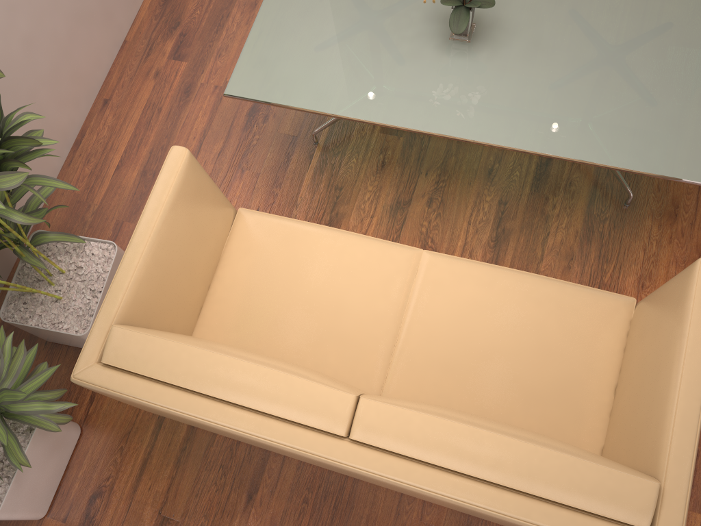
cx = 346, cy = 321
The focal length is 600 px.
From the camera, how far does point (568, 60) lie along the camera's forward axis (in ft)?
7.34

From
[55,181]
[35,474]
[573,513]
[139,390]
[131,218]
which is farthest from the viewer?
[131,218]

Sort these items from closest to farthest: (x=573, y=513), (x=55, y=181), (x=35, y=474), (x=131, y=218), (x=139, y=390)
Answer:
(x=573, y=513) < (x=139, y=390) < (x=55, y=181) < (x=35, y=474) < (x=131, y=218)

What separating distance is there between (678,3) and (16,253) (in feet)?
8.89

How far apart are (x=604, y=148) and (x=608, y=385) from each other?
82cm

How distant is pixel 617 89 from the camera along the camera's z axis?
85.6 inches

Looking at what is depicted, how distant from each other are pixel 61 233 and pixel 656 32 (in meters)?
2.43

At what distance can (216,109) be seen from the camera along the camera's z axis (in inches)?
121

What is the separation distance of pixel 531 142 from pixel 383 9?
84 centimetres

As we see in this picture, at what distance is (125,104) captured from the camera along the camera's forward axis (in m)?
3.17

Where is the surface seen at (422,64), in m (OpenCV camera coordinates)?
(0.29, -0.99, 2.32)

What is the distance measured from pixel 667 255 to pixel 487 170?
846 mm

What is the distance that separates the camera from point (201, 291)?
229 centimetres

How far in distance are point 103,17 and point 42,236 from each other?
1.38 meters

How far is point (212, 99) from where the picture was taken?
3.10 meters

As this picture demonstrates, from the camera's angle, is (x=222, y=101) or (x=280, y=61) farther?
(x=222, y=101)

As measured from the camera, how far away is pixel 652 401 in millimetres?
1719

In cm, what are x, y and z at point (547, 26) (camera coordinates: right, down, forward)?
(76, -112, 229)

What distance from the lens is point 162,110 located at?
3123mm

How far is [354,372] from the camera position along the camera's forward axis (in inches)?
84.6

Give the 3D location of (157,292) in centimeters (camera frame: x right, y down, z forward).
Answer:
(-64, -10, 205)

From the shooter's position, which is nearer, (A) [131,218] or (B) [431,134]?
(B) [431,134]

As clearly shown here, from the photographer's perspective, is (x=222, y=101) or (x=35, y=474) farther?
(x=222, y=101)
